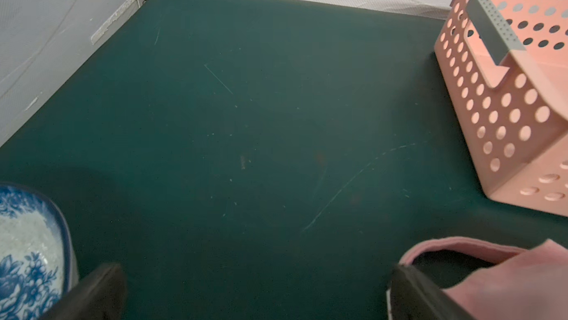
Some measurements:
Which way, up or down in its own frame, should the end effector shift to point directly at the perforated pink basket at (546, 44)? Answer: up
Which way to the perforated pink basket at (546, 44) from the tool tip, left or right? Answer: right
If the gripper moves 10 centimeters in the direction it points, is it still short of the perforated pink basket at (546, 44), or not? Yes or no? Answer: yes
